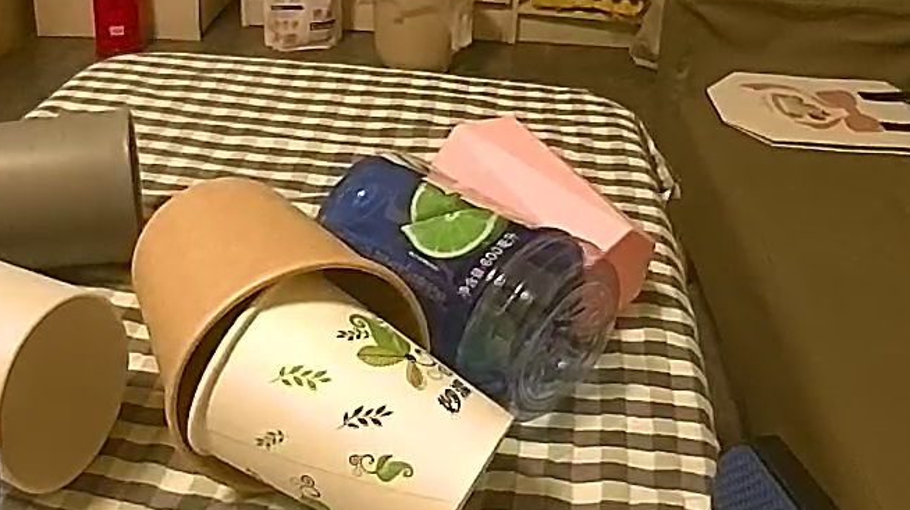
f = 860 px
The way the leaf-print paper cup at (317,396) must go, vertically in the frame, to land at the pink box at (496,164) is up.
the grey cup at (31,189) is the destination; in depth from the camera, the leaf-print paper cup at (317,396) goes farther
Answer: to be horizontally centred in the photo, the grey cup at (31,189) moves right.
Since the pink box at (496,164) won't move, the grey cup at (31,189) must go to the right in the image to meet it.
the leaf-print paper cup at (317,396) is the destination; in depth from the camera, the pink box at (496,164) goes closer
direction to move the brown cup at (224,239) to reach the grey cup at (31,189), left or right: left
